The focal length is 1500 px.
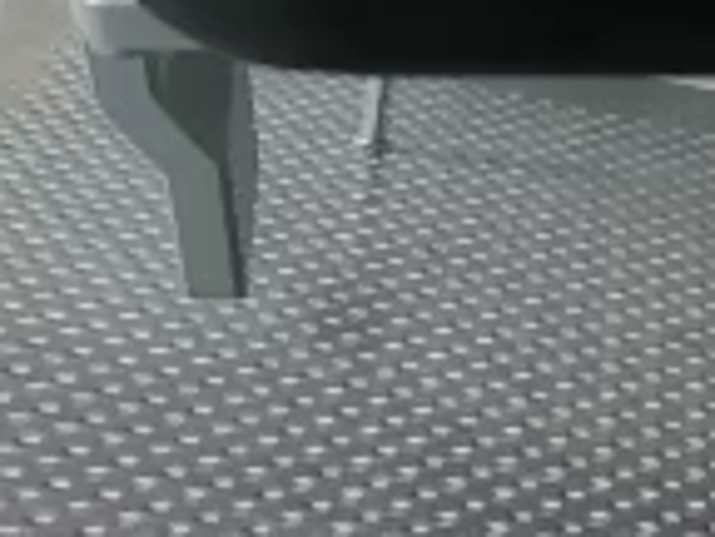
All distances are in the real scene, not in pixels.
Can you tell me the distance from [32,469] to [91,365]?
69 mm

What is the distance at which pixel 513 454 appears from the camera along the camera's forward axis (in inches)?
25.40

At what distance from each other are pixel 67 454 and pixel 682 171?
0.413 metres

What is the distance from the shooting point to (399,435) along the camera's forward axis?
0.646 metres

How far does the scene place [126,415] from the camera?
635mm

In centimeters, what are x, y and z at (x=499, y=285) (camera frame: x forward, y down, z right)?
(74.5, 0.9, 7.0)

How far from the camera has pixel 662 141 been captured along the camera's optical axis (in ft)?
2.911

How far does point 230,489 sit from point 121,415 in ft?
0.200

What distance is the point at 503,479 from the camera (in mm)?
631

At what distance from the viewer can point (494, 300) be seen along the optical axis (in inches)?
28.89

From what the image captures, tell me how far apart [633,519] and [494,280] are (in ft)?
0.546

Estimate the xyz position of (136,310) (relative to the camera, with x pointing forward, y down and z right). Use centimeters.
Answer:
(69.4, 1.9, -10.1)

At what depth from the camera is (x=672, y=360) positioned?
28.11 inches

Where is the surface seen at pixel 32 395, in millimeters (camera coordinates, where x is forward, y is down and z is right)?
(639, 53, -136)

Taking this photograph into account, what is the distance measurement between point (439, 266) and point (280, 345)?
0.108m

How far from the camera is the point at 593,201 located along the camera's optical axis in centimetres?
82.4

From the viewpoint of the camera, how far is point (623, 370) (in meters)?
0.702
